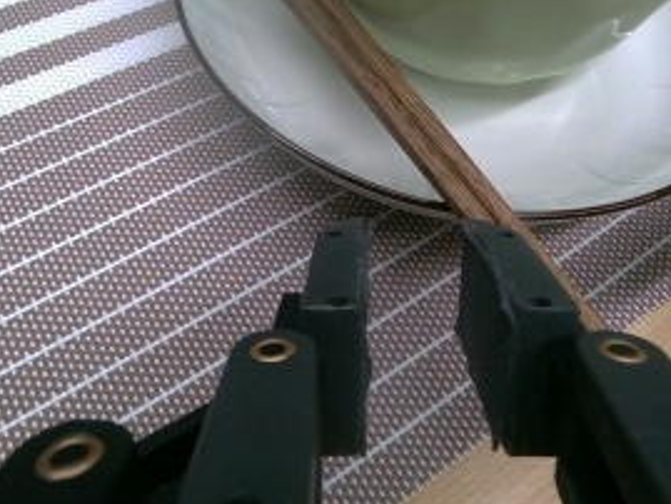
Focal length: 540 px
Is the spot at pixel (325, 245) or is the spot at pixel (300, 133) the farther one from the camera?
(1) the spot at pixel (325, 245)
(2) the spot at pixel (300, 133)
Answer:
2
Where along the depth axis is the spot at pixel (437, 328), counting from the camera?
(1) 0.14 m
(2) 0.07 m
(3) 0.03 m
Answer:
1
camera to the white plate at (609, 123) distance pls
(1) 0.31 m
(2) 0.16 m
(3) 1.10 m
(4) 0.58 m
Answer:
2
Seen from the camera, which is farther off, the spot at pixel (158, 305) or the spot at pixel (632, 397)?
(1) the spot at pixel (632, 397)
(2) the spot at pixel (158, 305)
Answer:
2
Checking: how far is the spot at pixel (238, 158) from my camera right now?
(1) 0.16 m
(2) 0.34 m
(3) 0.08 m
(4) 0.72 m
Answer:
1
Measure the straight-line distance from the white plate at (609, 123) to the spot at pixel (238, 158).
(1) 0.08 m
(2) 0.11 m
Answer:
2
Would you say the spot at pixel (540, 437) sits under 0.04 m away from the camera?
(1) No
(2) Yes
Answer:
1
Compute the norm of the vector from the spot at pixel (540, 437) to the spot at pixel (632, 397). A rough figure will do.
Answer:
0.02 m
